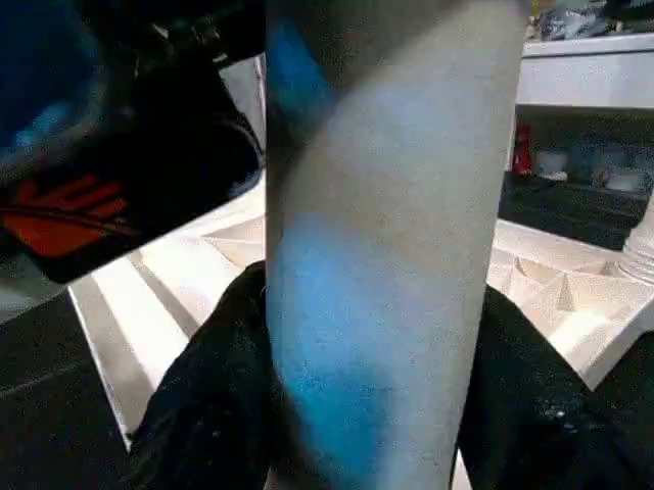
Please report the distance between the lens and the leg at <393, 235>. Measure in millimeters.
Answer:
62 mm
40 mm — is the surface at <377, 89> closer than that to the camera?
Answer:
No
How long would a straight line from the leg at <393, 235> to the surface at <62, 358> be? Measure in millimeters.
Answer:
326 mm
